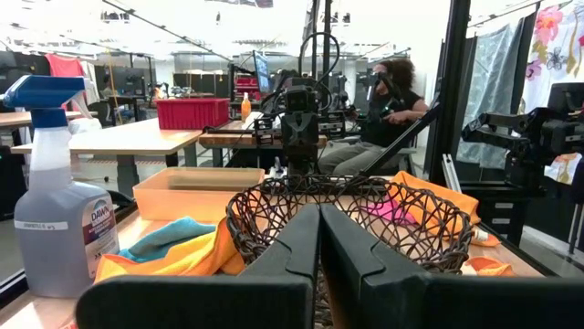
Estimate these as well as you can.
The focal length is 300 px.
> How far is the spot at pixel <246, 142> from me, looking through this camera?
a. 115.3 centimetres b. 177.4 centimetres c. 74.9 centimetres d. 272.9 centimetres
b
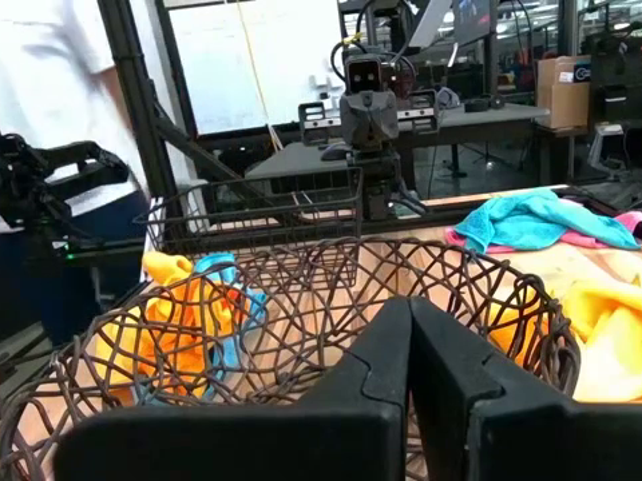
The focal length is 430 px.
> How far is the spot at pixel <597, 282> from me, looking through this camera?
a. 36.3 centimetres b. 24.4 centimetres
a
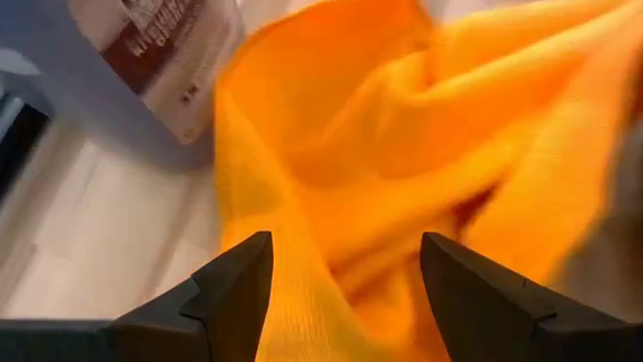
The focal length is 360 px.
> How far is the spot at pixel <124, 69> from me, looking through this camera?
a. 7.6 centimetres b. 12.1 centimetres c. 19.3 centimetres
b
